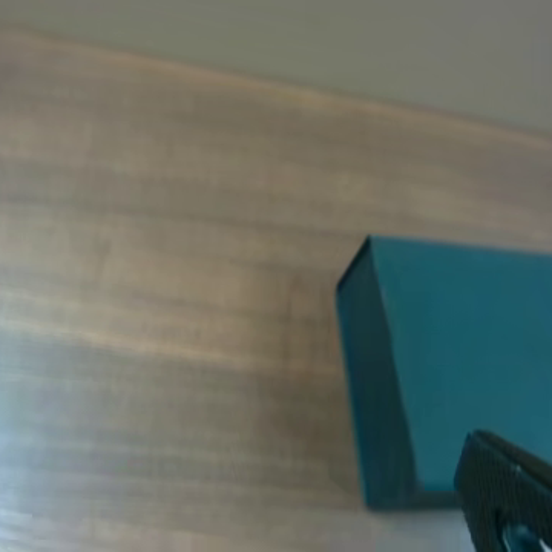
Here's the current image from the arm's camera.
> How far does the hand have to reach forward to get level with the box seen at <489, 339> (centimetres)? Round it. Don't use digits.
Twenty-two centimetres.
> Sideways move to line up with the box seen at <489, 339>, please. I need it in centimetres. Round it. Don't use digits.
Right by eighteen centimetres.
